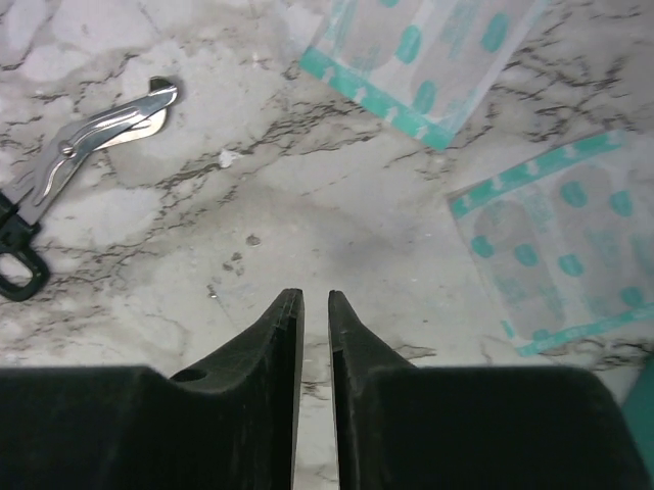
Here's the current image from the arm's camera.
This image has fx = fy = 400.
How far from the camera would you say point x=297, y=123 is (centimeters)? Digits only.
15.6
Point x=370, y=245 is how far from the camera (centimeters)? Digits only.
17.4
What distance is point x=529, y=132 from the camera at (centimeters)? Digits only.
14.9
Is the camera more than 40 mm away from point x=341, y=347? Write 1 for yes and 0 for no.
1
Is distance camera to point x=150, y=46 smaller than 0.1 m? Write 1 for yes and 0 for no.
0
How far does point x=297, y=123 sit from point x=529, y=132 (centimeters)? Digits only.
8.8
